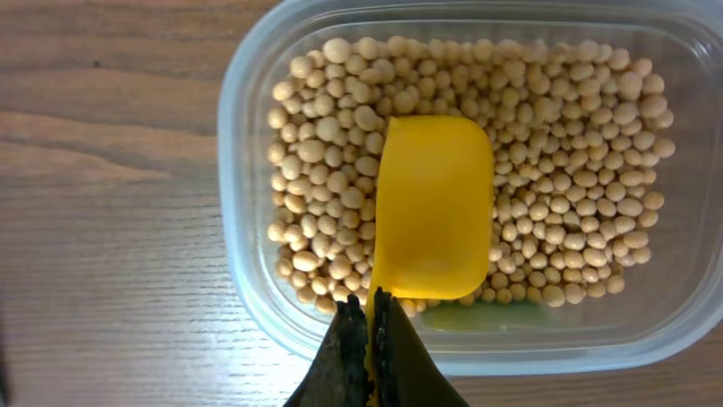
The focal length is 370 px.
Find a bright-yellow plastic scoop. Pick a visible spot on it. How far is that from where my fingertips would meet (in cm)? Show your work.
Where the fingertips would meet: at (357, 336), depth ≈ 9.5 cm
Bright-yellow plastic scoop: at (435, 170), depth ≈ 11.0 cm
Ahead = object depth - fingertip depth = 11.0 - 9.5 = 1.5 cm
Right of the fingertips ≈ 2.4 cm
Down from the fingertips ≈ -4.4 cm
Straight-line distance = √(ahead² + right² + down²) = √(1.5² + 2.4² + (-4.4)²) = 5.2 cm
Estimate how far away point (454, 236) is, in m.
0.110
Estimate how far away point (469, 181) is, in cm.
11.1
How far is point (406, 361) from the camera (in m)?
0.064
